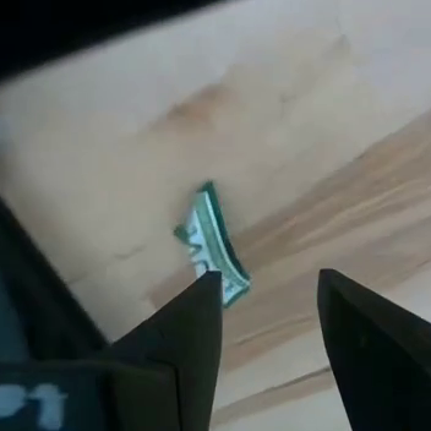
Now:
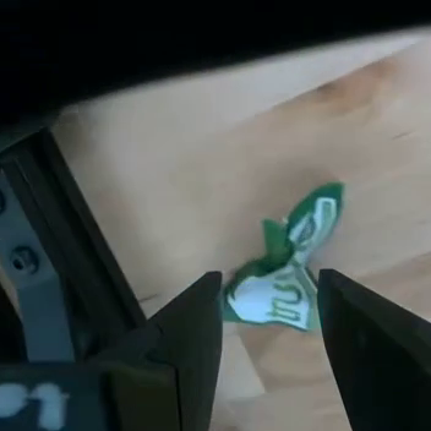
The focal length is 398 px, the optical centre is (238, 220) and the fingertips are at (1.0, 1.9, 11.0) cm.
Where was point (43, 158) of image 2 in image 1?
out of view
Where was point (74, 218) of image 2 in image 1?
[4, 227]
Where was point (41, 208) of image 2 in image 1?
out of view
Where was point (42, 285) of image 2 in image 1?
out of view
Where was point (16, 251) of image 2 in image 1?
out of view
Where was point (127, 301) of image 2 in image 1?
[58, 286]
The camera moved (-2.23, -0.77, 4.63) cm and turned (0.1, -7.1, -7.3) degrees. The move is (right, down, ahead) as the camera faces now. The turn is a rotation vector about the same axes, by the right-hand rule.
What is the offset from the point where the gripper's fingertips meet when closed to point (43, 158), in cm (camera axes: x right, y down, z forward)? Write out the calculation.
In image 1: out of view, so can't triangulate
Depth by eye ~ 12.0 cm
Right of the camera = (x - centre x) * depth / focal length = (43 - 238) * 12.0 / 398 = -5.9 cm
Down from the camera = (y - centre y) * depth / focal length = (158 - 220) * 12.0 / 398 = -1.9 cm
Offset = (right, down, depth) - fingertips = (-5.9, -1.9, 12.0) - (1.0, 1.9, 11.0) = (-6.9, -3.8, 1.0) cm
Would closing now pinch that exact spot? no
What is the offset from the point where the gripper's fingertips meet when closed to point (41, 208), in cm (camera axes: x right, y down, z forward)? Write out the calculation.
In image 1: out of view, so can't triangulate
Depth by eye ~ 11.4 cm
Right of the camera = (x - centre x) * depth / focal length = (41 - 238) * 11.4 / 398 = -5.6 cm
Down from the camera = (y - centre y) * depth / focal length = (208 - 220) * 11.4 / 398 = -0.3 cm
Offset = (right, down, depth) - fingertips = (-5.6, -0.3, 11.4) - (1.0, 1.9, 11.0) = (-6.6, -2.2, 0.4) cm
Would closing now pinch that exact spot? no
